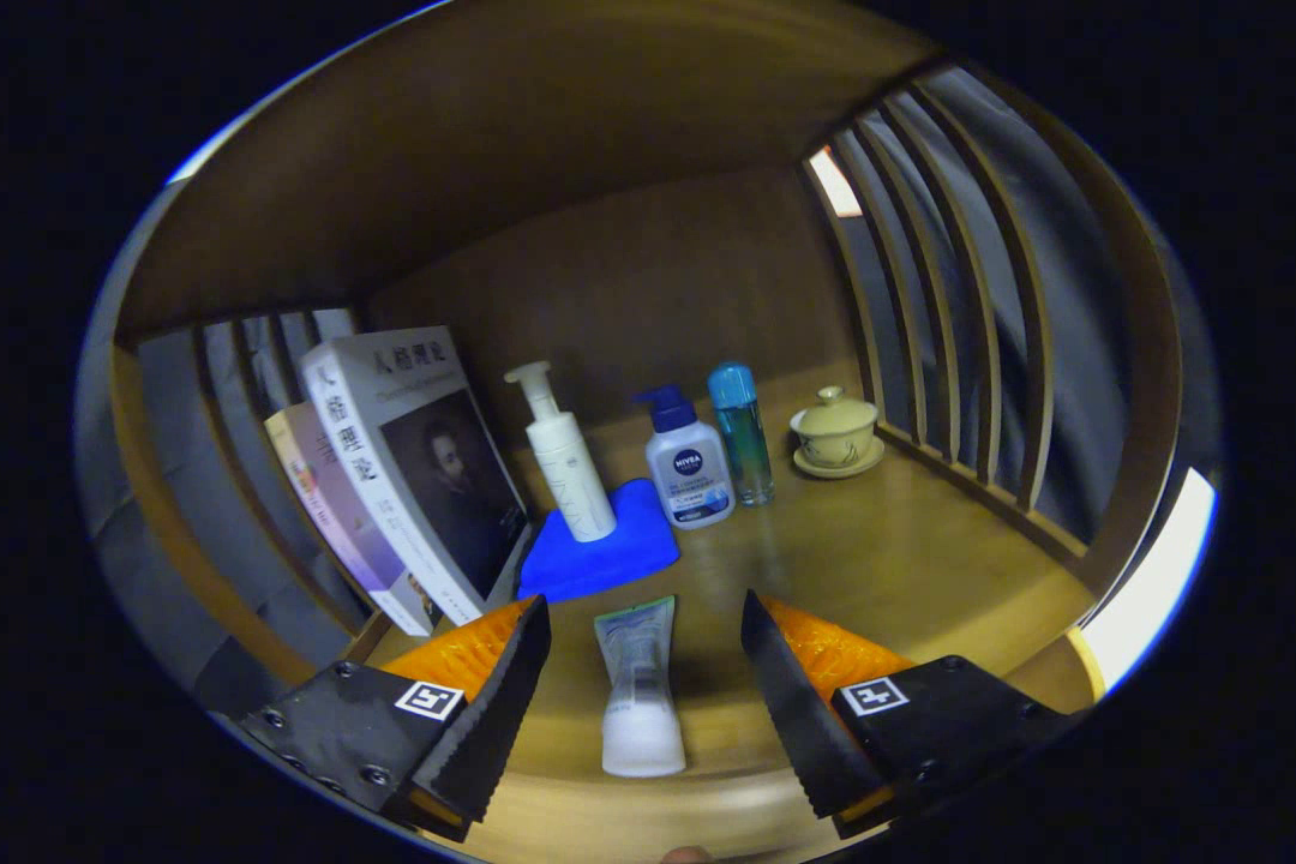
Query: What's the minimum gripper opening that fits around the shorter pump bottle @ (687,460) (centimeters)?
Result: Looks like 6.2 centimeters.
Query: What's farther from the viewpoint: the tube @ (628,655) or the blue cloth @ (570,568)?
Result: Looks like the blue cloth.
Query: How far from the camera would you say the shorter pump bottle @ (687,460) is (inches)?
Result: It's 11.8 inches away.
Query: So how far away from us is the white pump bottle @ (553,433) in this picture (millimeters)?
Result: About 307 millimeters from the camera.
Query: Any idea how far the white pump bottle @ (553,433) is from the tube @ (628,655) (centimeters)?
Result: roughly 19.8 centimeters
